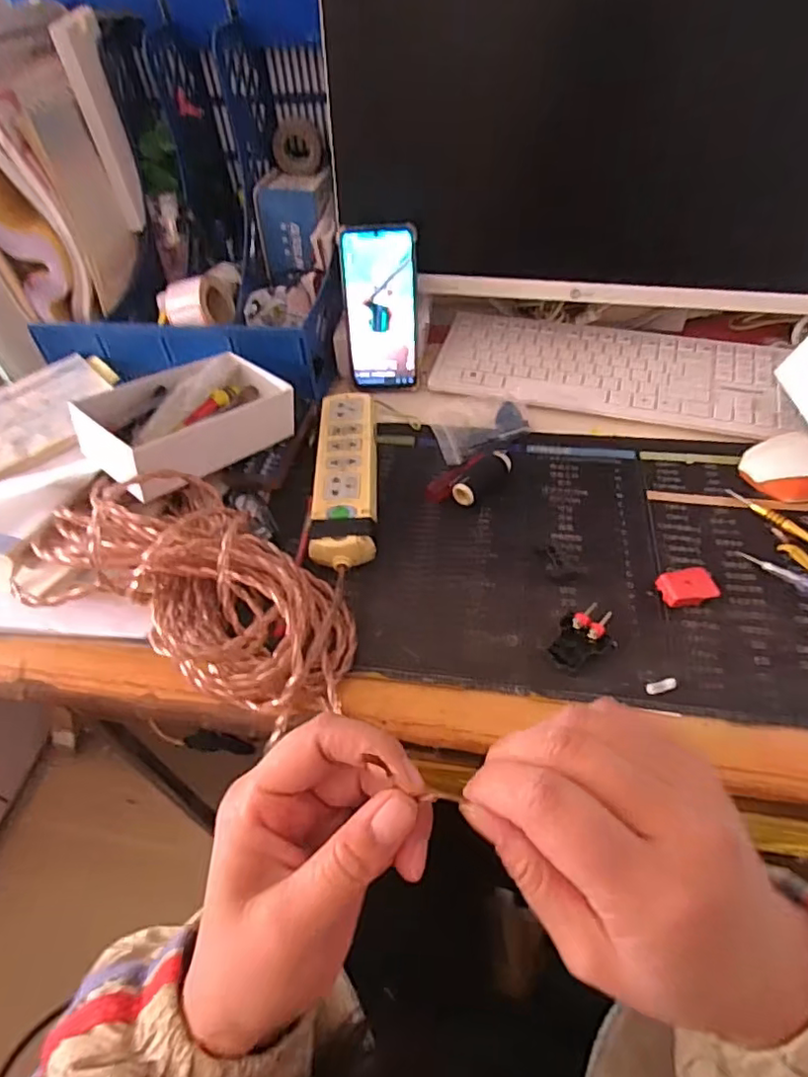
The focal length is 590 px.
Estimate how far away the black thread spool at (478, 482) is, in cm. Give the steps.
Endpoints: (455, 503), (507, 452)
Actual span ≈ 6.7 cm
Apparent span = √((507 - 455)² + (503 - 452)²) = 73 px
Depth = focal length · actual span / apparent span = 590 · 6.7 / 73 = 54.2 cm
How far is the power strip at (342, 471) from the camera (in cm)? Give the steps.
Endpoints: (346, 392), (341, 571)
Actual span ≈ 17.0 cm
Apparent span = √((346 - 341)² + (571 - 392)²) = 179 px
Depth = focal length · actual span / apparent span = 590 · 17.0 / 179 = 56.0 cm
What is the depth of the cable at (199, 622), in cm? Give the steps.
Endpoints: (38, 531), (340, 708)
Actual span ≈ 26.9 cm
Apparent span = √((340 - 38)² + (708 - 531)²) = 350 px
Depth = focal length · actual span / apparent span = 590 · 26.9 / 350 = 45.3 cm
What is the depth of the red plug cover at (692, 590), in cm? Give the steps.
Endpoints: (657, 593), (716, 583)
Actual span ≈ 4.7 cm
Apparent span = √((716 - 657)² + (593 - 583)²) = 60 px
Depth = focal length · actual span / apparent span = 590 · 4.7 / 60 = 46.2 cm
